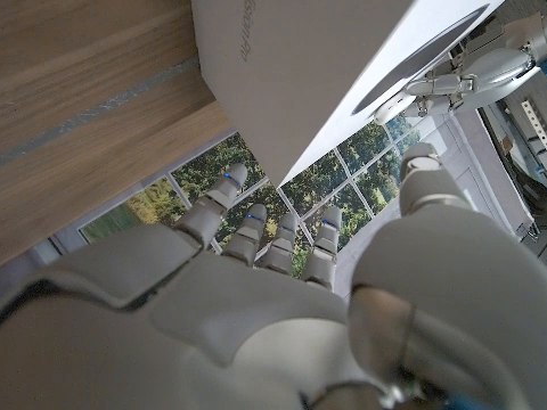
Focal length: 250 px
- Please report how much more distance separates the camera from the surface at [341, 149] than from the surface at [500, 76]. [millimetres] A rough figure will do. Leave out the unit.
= 413
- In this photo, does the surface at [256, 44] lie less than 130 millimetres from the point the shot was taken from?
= No.
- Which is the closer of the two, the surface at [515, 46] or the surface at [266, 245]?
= surface at [515, 46]
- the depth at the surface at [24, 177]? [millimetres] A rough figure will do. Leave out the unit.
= 361
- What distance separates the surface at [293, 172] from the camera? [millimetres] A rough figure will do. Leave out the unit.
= 337
